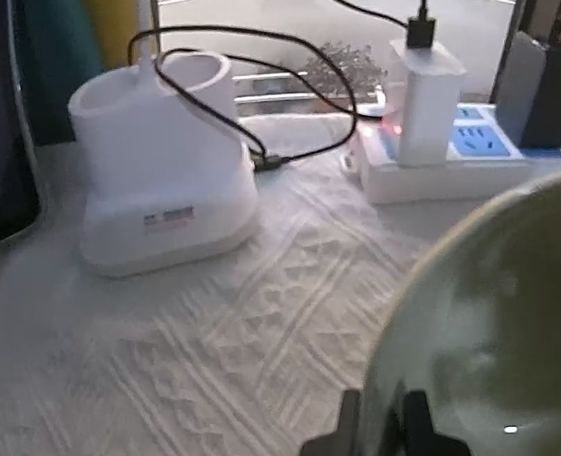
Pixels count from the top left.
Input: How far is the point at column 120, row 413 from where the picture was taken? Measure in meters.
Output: Roughly 0.16 m.
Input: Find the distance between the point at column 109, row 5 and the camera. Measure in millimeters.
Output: That's 217 mm.
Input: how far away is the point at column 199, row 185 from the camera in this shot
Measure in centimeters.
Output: I'd estimate 23 cm.
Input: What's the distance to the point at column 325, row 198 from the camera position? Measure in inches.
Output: The depth is 9 in.
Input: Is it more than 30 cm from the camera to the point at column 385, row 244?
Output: no
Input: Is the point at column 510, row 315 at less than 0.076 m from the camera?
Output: no
